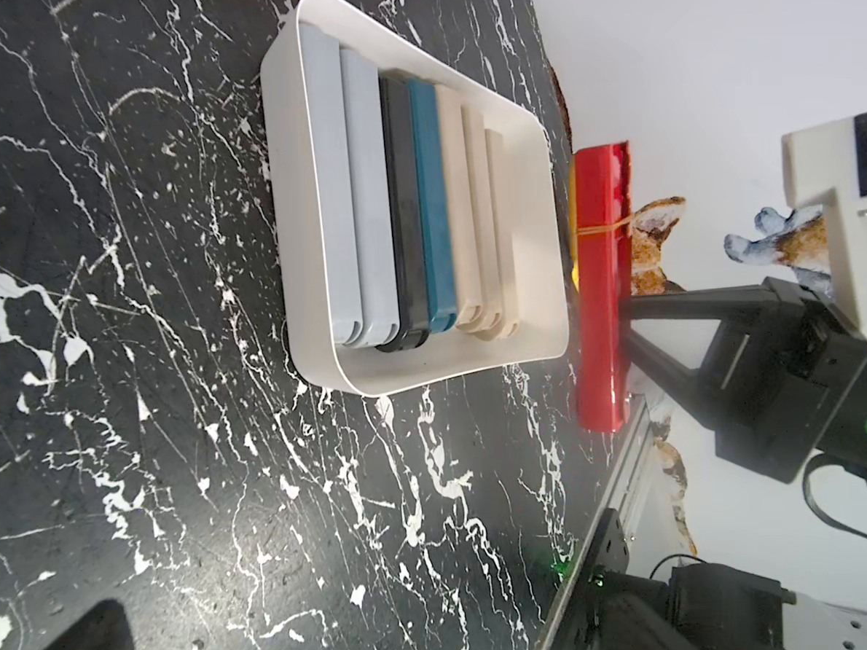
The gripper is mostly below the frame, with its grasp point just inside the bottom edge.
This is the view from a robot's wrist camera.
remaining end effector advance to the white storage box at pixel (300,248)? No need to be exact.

16 centimetres

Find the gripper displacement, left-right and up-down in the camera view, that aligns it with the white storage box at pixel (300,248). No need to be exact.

left by 3 centimetres, up by 2 centimetres

